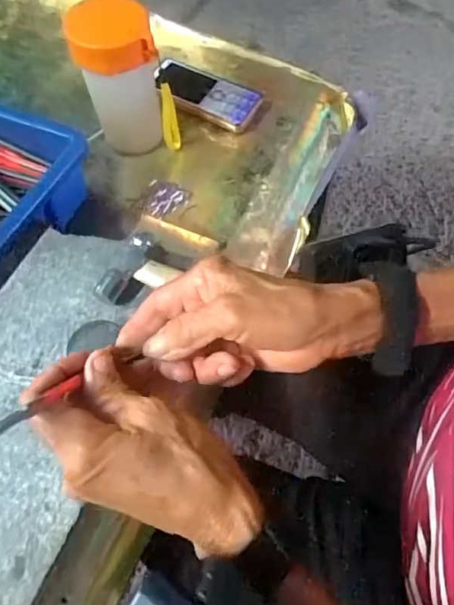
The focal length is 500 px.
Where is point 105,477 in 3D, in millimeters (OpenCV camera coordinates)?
(-52, 76, 226)

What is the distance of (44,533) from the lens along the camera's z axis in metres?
0.30

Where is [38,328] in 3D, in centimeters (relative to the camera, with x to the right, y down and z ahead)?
(-13.2, 1.7, 36.1)

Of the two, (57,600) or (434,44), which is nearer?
(57,600)

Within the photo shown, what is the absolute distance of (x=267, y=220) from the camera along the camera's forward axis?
481mm

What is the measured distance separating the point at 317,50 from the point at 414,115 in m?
0.38

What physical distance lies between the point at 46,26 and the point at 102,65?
270mm

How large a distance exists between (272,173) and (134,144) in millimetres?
144

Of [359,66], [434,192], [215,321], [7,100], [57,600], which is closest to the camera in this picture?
[215,321]

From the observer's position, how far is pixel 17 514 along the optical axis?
12.00 inches

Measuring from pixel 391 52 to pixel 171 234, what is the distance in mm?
1242

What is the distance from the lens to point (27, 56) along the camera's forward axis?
1.905 ft

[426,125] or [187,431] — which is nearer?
[187,431]

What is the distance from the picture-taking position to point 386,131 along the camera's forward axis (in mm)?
1238

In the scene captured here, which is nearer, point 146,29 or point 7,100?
point 146,29

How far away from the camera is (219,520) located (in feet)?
0.75

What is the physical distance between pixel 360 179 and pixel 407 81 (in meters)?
0.39

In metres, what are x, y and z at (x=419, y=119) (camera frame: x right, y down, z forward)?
(0.504, -0.479, 1.244)

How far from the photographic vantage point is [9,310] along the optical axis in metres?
0.37

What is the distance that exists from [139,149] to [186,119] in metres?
0.07

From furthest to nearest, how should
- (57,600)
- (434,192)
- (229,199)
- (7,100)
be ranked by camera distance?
1. (434,192)
2. (7,100)
3. (229,199)
4. (57,600)

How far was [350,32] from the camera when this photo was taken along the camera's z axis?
1446 millimetres

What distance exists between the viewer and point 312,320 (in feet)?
0.86
